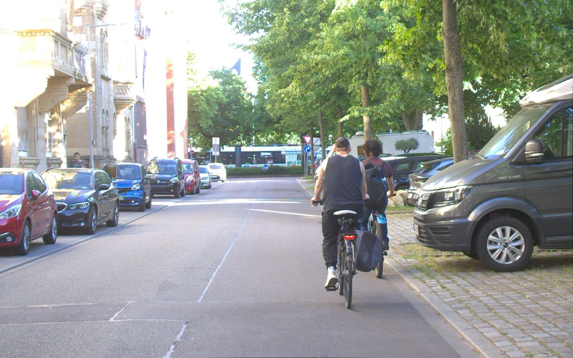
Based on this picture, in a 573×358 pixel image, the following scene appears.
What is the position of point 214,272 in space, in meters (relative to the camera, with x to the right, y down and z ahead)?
(-0.98, 1.34, 14.18)

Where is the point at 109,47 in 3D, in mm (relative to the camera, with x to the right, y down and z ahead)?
(-7709, -5604, 45162)

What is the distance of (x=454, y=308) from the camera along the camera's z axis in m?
10.4

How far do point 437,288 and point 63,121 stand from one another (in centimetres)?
2617

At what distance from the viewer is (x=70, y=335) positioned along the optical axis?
9.09m

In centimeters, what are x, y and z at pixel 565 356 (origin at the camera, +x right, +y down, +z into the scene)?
(213, 136, 776)

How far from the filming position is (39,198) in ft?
58.7

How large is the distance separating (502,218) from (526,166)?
82cm

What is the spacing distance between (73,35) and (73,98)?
211cm

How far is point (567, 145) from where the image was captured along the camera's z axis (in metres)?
12.8

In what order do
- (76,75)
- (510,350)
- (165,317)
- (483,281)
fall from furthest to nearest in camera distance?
(76,75) > (483,281) > (165,317) > (510,350)

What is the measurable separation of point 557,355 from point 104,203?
16.2m

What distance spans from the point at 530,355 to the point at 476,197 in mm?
5077

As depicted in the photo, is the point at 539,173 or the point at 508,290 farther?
the point at 539,173

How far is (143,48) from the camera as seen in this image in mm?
50304

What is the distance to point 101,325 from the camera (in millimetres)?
9691

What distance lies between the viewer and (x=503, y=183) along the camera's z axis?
41.9 feet

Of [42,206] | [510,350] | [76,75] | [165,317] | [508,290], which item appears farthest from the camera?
[76,75]

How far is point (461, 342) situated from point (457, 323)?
831 millimetres

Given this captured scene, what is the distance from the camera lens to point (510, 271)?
12.8 meters

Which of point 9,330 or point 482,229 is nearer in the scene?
point 9,330

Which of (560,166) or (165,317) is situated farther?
(560,166)

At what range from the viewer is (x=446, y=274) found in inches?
517
